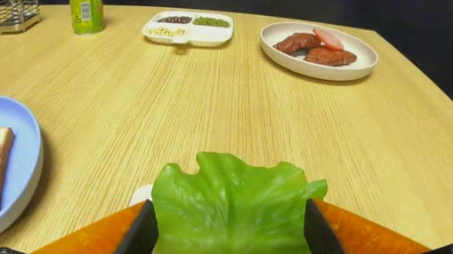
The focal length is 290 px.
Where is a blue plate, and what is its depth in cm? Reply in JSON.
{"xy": [11, 113], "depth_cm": 23.0}
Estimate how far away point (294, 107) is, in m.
0.335
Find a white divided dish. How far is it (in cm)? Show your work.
Pixel: (189, 27)
Edges: (143, 26), (233, 30)
Span in the image = √((233 − 143)² + (30 − 26)²) = 90 px
Physical span ≈ 17.0 cm
Distance from the camera = focal length × physical span / span in the image = 290 × 17.0 / 90 = 54.8 cm
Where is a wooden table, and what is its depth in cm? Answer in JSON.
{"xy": [153, 104], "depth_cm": 32.6}
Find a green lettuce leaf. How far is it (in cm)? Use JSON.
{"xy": [230, 242], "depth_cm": 13.9}
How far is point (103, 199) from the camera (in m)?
0.198
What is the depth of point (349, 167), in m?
0.244
